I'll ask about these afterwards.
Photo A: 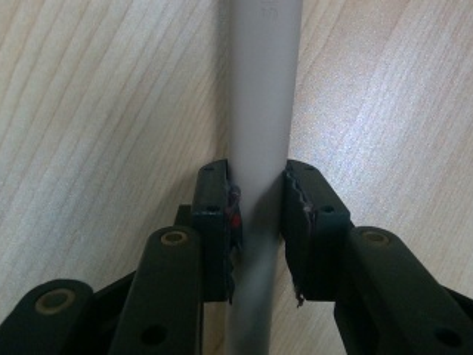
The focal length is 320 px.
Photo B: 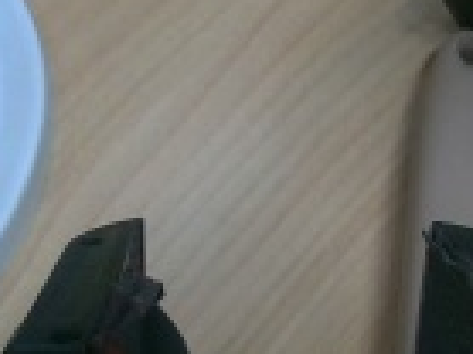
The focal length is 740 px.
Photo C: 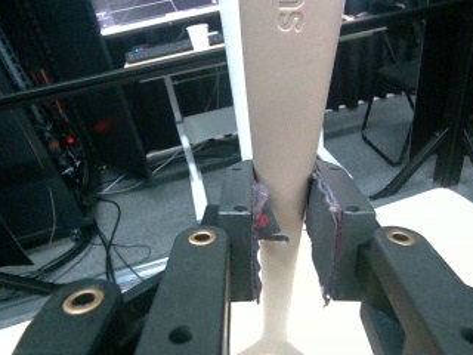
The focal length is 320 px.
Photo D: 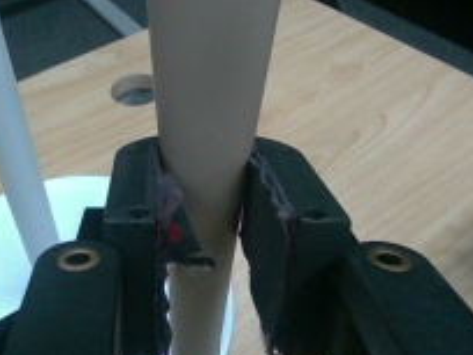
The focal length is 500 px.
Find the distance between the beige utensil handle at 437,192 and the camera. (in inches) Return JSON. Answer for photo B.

{"answer_in": 8.0}

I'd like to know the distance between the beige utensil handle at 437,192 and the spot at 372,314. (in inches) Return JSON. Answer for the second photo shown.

{"answer_in": 1.5}

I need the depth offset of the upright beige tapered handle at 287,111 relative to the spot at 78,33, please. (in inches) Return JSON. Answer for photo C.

{"answer_in": -52.8}

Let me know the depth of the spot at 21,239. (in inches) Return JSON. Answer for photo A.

{"answer_in": 4.1}

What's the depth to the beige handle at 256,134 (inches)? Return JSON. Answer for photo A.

{"answer_in": 3.2}

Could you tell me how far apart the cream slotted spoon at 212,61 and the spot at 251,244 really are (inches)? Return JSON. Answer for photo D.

{"answer_in": 1.5}

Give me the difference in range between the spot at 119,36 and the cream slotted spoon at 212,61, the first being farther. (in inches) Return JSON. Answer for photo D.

{"answer_in": 56.3}

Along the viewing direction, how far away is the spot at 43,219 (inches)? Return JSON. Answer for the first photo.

{"answer_in": 4.1}

